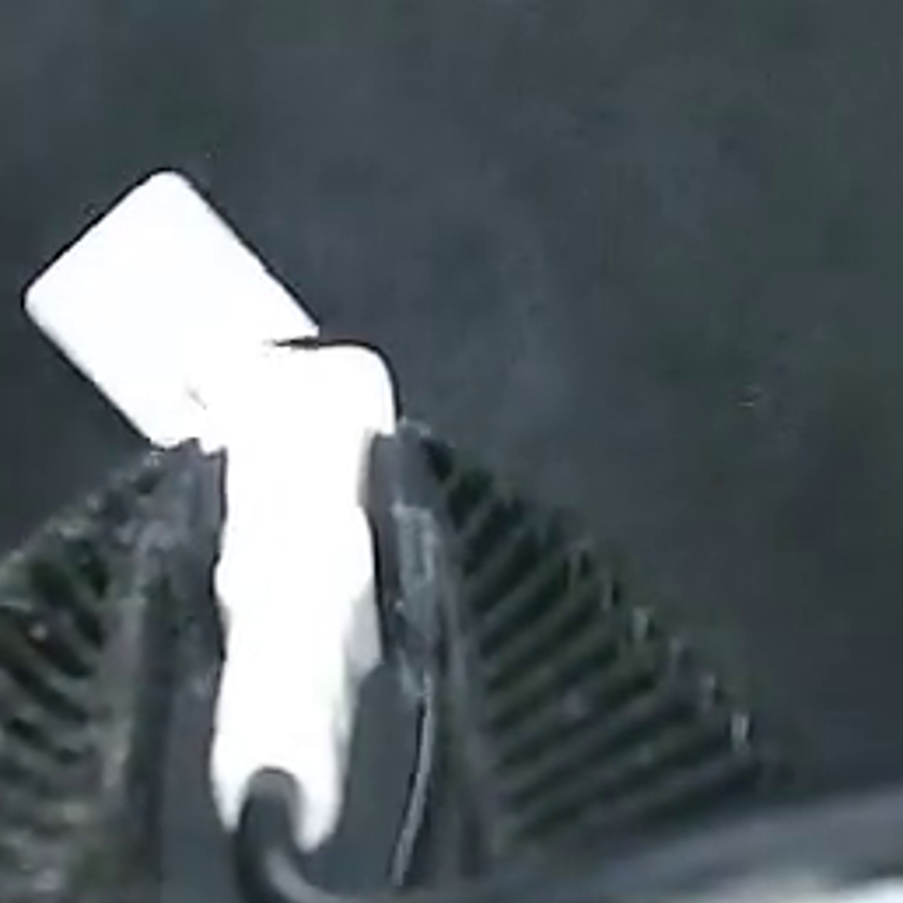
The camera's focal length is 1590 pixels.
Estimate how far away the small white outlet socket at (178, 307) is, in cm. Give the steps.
Actual size ≈ 3.3 cm
Edge pixels: (98, 388), (244, 242)
Size in the image = √((244 - 98)² + (388 - 242)²) = 206 px
Depth = focal length · actual size / size in the image = 1590 · 3.3 / 206 = 25.5 cm
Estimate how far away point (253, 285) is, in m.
0.260
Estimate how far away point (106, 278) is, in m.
0.253
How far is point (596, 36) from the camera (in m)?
0.274
